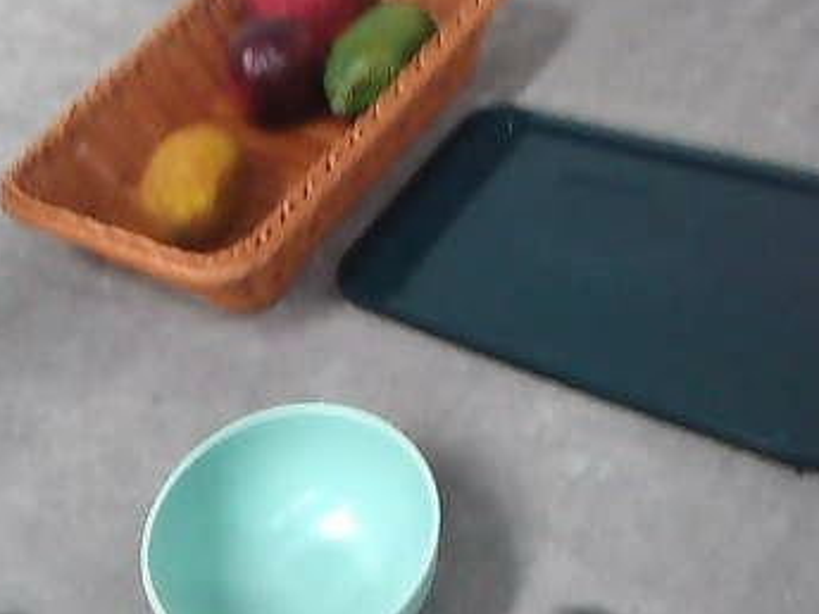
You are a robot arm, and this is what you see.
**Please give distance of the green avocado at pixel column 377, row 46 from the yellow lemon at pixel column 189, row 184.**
0.133 metres

